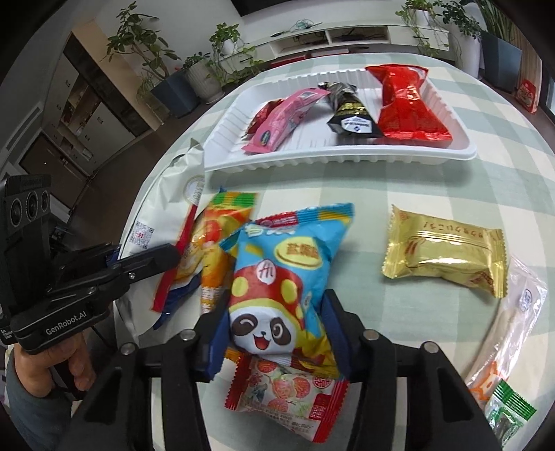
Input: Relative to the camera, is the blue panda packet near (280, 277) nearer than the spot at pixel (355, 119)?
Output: yes
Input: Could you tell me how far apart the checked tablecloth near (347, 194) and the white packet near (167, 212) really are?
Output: Best guess: 0.137 meters.
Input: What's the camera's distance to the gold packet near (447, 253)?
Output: It's 0.091 meters away.
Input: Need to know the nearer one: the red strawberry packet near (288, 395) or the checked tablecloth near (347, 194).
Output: The closer one is the red strawberry packet.
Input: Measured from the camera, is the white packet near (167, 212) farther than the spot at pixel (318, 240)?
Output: yes
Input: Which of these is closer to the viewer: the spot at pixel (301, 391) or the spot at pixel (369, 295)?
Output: The spot at pixel (301, 391) is closest.
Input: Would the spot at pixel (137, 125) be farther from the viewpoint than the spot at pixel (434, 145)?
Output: yes
